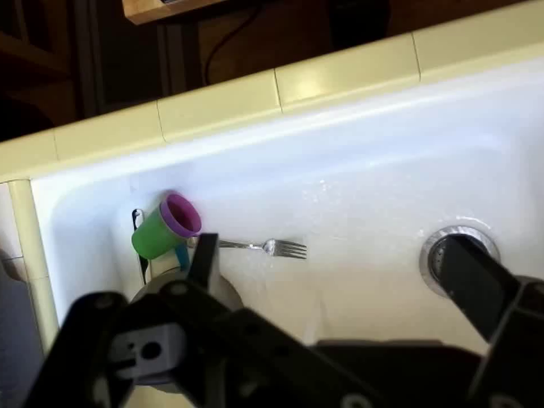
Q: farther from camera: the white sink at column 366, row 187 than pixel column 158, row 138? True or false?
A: True.
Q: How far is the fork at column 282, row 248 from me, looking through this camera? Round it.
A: 73 cm.
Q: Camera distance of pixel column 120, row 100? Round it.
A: 171 cm.
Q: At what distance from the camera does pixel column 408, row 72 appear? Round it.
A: 52 cm.
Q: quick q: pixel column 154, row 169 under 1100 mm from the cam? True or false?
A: True.
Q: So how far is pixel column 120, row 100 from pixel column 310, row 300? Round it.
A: 134 cm.
